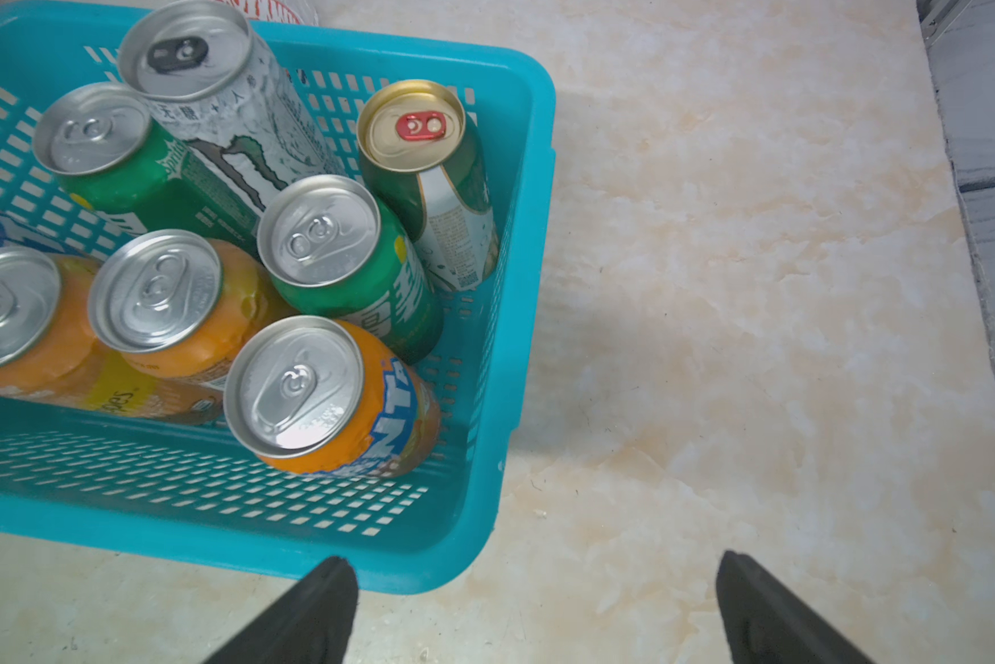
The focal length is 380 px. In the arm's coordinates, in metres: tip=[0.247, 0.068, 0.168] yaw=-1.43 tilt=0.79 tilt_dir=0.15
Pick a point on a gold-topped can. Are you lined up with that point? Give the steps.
Gold-topped can: at (414, 127)
Spot straight below the gripper: (542, 511)
Gap right in the picture: about -0.063 m
Gap up in the picture: about 0.169 m
Picture right, in the arm's axes = (cos(yaw), sin(yaw)) = (cos(-1.43), sin(-1.43)) = (0.140, -0.990)
Picture up, in the arm's axes = (-sin(yaw), cos(yaw)) = (0.990, 0.140)
Move = gap right * picture right + gap up * picture up = -0.063 * (0.140, -0.990) + 0.169 * (0.990, 0.140) = (0.158, 0.086) m
New position = tip + move = (0.247, 0.068) + (0.158, 0.086) = (0.405, 0.154) m
Length of the move = sqrt(0.158^2 + 0.086^2) = 0.180 m
Lined up (within 0.02 m)? 0.180 >= 0.02, so no
